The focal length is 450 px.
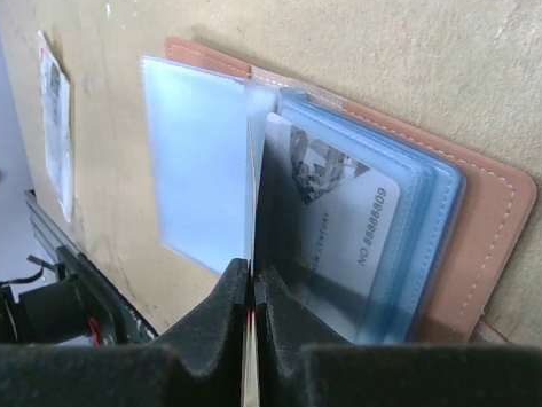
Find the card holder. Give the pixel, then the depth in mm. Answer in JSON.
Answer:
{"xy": [493, 208], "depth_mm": 108}

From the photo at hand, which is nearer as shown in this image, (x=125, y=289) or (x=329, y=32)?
(x=329, y=32)

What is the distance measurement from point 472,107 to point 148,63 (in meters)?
0.12

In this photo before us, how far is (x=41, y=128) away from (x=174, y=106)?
390mm

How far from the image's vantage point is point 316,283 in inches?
5.68

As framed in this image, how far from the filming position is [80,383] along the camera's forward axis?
32mm

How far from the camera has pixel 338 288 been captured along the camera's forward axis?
13.7 centimetres

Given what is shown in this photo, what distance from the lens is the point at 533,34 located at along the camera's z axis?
3.69 inches

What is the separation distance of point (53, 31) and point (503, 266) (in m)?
0.38

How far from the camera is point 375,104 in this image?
0.424 feet

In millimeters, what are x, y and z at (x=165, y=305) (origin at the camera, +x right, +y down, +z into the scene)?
(-74, 71, 309)

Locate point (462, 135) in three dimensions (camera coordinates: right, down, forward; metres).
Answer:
(0.046, -0.016, 0.111)

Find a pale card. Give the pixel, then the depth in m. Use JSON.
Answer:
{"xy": [338, 214], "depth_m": 0.130}

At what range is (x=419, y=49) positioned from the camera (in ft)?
0.38

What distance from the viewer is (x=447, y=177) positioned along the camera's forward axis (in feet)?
0.35

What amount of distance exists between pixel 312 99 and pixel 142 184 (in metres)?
0.17

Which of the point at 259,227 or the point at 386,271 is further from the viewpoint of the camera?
the point at 259,227

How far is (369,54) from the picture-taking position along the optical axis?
0.13 m

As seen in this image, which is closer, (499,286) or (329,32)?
(499,286)
